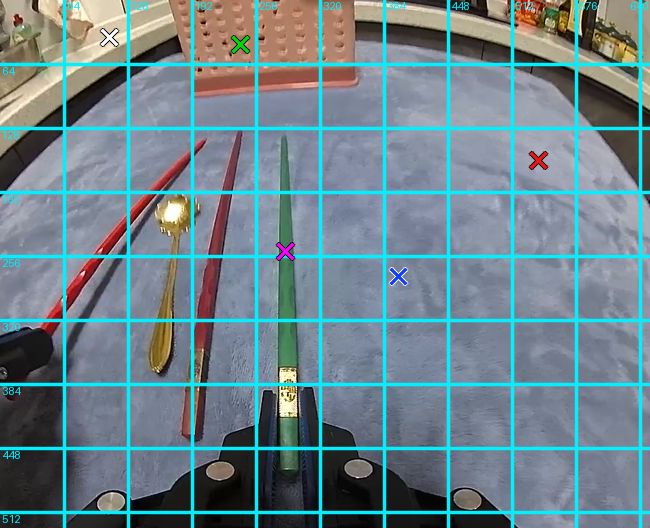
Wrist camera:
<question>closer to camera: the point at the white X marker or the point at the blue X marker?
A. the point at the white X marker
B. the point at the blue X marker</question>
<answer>B. the point at the blue X marker</answer>
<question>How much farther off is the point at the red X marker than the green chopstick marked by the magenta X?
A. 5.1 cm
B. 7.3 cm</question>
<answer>B. 7.3 cm</answer>
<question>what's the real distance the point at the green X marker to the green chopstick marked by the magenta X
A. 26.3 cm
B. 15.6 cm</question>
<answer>A. 26.3 cm</answer>
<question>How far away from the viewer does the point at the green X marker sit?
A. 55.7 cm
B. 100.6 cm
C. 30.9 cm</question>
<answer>C. 30.9 cm</answer>
